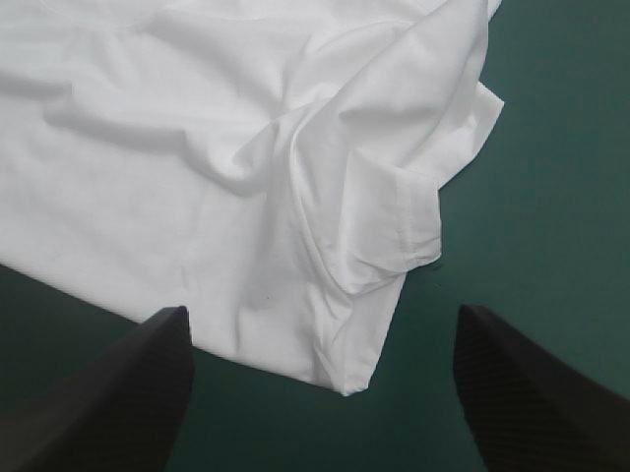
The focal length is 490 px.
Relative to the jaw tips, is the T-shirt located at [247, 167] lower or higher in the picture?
The T-shirt located at [247, 167] is higher in the picture.

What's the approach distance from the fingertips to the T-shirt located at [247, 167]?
Approximately 20.0 centimeters.

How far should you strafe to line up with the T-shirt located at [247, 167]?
4.5 centimeters left, approximately.

